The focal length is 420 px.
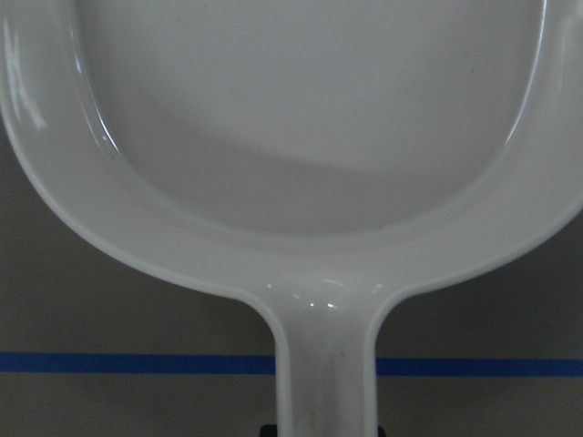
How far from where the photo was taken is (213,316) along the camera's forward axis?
0.232 m

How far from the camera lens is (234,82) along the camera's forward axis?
18.7 centimetres

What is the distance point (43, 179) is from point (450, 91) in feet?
0.566

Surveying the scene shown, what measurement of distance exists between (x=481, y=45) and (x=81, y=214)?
182 mm

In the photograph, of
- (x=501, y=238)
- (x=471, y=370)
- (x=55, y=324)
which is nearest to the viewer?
(x=501, y=238)

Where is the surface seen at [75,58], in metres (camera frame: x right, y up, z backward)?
(-0.093, 0.070, -0.181)

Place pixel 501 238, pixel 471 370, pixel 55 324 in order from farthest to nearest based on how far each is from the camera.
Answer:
pixel 471 370 → pixel 55 324 → pixel 501 238

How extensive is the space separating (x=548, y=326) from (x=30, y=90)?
11.70 inches

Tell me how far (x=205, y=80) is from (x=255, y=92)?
0.023m

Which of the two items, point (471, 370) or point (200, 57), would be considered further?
point (471, 370)

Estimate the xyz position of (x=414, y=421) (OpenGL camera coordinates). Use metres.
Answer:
(0.069, -0.114, -0.241)

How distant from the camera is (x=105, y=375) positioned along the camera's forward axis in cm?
22.4

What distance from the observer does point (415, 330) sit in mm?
246

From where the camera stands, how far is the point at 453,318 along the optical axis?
0.816 ft

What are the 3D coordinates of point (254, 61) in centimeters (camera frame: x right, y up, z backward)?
(-1.6, 7.0, -18.7)

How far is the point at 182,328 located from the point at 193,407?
43mm

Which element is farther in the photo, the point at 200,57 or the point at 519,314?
the point at 519,314

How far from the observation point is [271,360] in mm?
235

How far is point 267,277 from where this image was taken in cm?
16.2

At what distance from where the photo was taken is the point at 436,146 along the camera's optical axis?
7.39 inches

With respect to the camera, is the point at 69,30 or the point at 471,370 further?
the point at 471,370

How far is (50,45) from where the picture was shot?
0.176 metres

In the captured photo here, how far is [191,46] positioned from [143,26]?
0.023 metres
